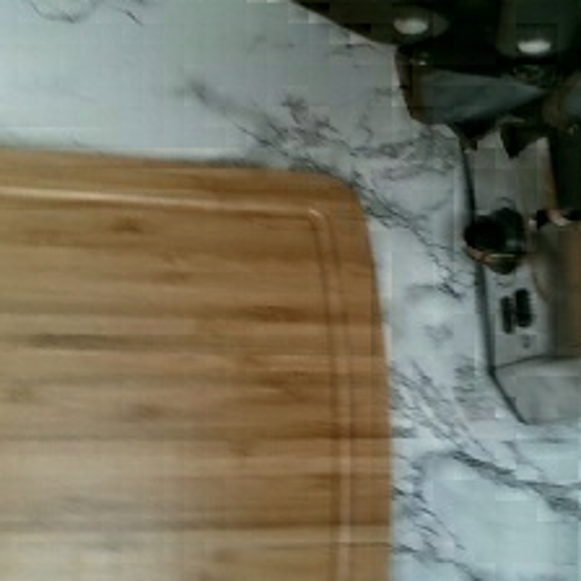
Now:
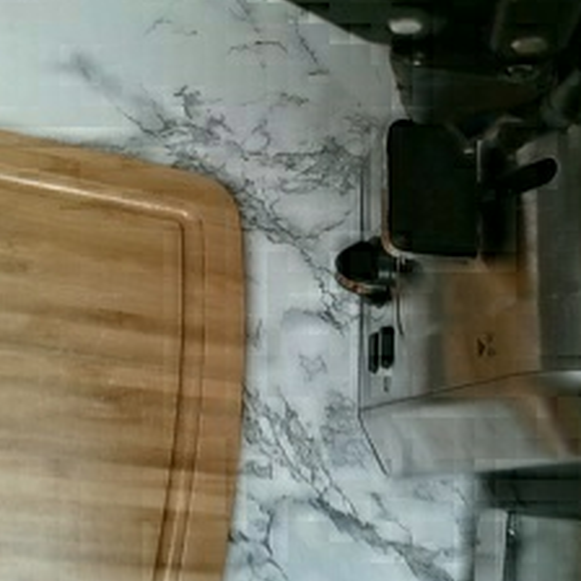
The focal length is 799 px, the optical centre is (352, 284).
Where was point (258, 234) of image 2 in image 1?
[374, 222]
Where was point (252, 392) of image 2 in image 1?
[389, 364]
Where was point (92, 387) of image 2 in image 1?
[258, 375]
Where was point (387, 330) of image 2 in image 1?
[521, 293]
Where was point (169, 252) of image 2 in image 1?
[306, 248]
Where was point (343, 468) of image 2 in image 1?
[478, 422]
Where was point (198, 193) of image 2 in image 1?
[322, 191]
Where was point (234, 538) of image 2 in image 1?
[392, 493]
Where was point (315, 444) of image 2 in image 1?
[450, 404]
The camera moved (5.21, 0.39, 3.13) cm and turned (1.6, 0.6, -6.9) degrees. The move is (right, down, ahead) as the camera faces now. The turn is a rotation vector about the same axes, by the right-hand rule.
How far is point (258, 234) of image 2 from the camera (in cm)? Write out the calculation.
Match in image 1: (374, 222)
Lens distortion: small
With the camera's turn undone = (374, 222) rotated by (-1.6, -0.6, 6.9) degrees = (372, 247)
Parallax in x = 372 - 258 = 114 px
Pixels from centre = 372 - 352 = 20 px
Depth = (focal length * move right - pixels from centre * move ahead) / parallax = (799 * 5.21 - 20 * 3.13) / 114 = (4162.79 - 62.6) / 114 = 4100.19 / 114 = 36.0 cm
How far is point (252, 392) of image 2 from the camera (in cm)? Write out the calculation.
Match in image 1: (389, 364)
Lens distortion: small
With the camera's turn undone = (389, 364) rotated by (-1.6, -0.6, 6.9) degrees = (369, 390)
Parallax in x = 369 - 252 = 117 px
Pixels from centre = 369 - 352 = 17 px
Depth = (focal length * move right - pixels from centre * move ahead) / parallax = (799 * 5.21 - 17 * 3.13) / 117 = (4162.79 - 53.21) / 117 = 4109.58 / 117 = 35.1 cm
